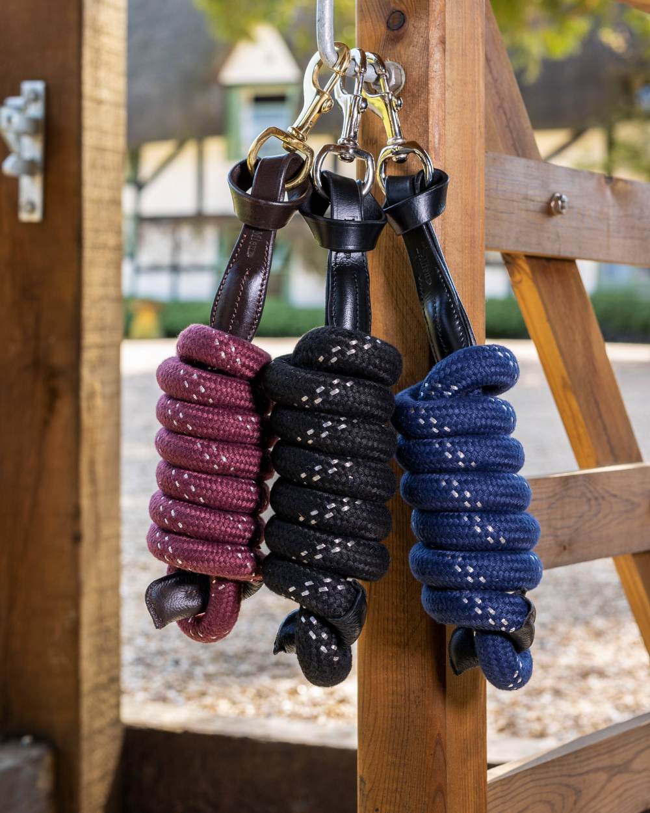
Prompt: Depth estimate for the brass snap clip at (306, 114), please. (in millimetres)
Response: about 883 mm

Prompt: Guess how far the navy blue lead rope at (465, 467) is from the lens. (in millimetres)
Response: about 833 mm

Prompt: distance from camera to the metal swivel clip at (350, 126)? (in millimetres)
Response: about 890 mm

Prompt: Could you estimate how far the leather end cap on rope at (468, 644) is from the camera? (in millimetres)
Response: about 858 mm

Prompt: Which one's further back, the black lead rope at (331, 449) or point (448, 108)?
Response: point (448, 108)

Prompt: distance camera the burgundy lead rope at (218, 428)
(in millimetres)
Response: about 834 mm

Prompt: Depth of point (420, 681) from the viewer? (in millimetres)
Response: about 938 mm

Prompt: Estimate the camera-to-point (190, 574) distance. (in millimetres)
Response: about 861 mm

